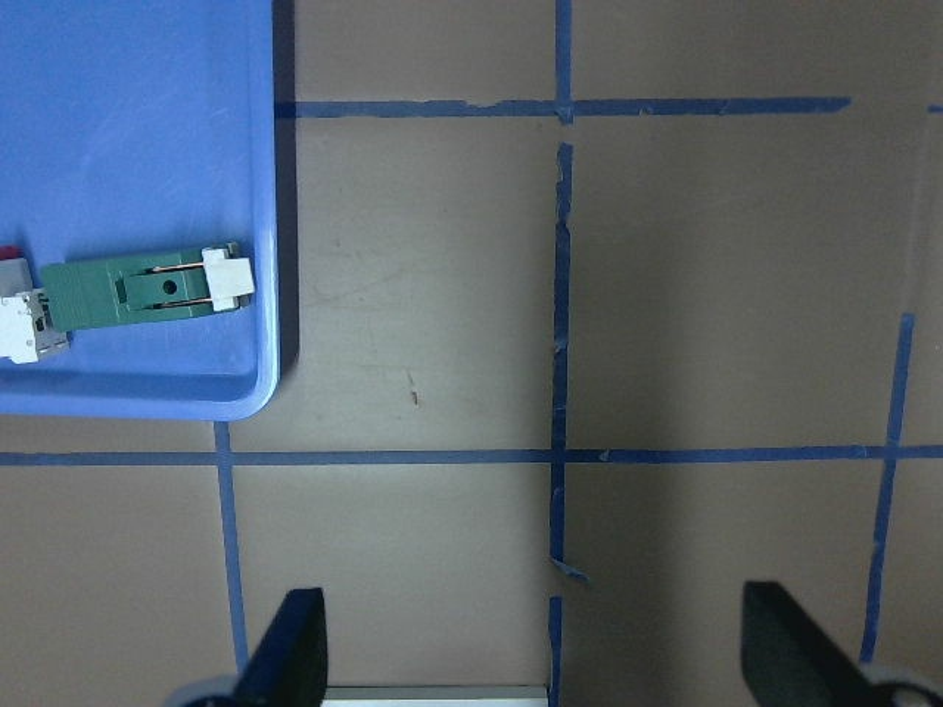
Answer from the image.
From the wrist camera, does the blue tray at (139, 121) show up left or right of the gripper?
left

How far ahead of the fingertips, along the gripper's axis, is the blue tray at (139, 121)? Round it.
30 centimeters

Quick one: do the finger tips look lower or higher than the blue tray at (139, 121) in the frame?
lower

